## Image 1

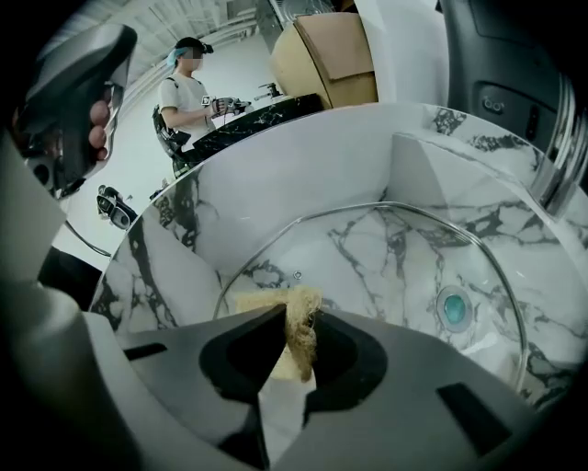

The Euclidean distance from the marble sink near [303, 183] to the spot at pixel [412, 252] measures 179 mm.
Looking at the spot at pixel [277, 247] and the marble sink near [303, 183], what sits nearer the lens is the marble sink near [303, 183].
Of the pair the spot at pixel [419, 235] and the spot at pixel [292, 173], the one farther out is the spot at pixel [419, 235].
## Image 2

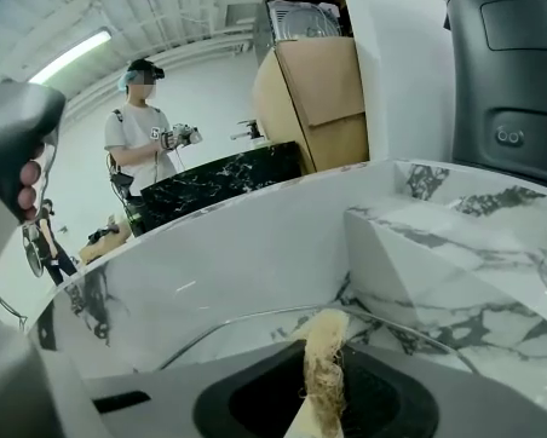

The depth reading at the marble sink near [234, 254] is 170 mm.
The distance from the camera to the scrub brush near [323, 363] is 79 mm.
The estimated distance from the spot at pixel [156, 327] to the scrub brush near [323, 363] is 181 mm.
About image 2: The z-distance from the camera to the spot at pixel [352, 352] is 72 mm.
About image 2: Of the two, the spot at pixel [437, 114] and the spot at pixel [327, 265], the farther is the spot at pixel [437, 114].
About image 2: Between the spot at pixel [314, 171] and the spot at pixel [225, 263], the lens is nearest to the spot at pixel [225, 263].
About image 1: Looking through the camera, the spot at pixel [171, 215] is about 122 mm away.
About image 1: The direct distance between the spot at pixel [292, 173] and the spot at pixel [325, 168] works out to 41 mm.
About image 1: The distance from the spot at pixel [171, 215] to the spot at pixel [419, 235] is 336 mm.
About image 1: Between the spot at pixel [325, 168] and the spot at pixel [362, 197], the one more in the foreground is the spot at pixel [325, 168].
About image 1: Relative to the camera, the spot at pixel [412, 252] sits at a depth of 162 mm.
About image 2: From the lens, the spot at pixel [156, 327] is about 167 mm away.
